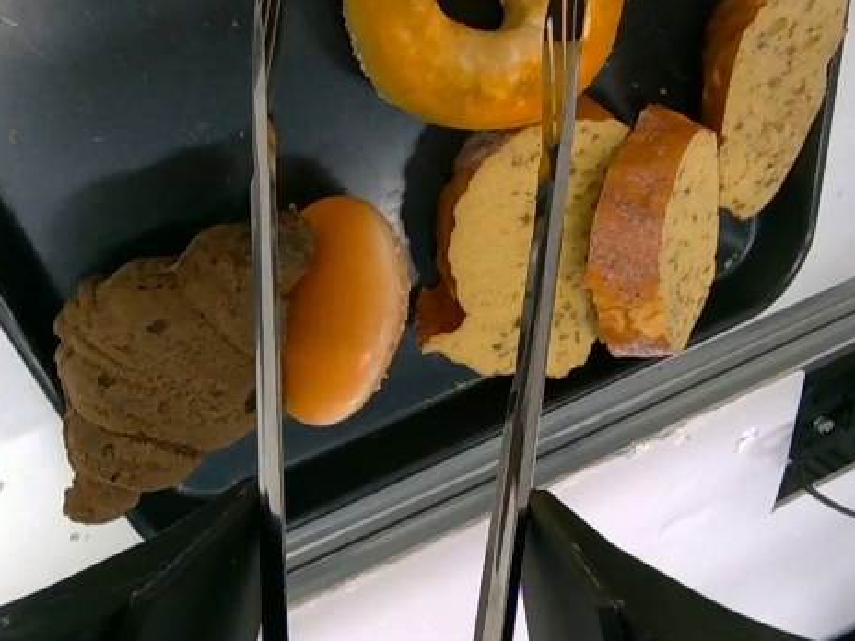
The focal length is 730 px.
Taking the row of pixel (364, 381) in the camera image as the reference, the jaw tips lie below it.
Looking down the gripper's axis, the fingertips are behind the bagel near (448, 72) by 14.3 centimetres.
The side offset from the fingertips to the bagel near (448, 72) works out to 1.3 centimetres to the right.
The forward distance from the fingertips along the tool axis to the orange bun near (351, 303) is 9.9 centimetres.
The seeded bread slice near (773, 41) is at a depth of 26.4 centimetres.
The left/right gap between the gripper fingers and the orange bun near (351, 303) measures 1.8 centimetres to the left.
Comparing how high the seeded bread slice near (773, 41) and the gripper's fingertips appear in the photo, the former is higher.
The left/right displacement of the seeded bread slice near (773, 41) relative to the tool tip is 13.4 centimetres to the right.
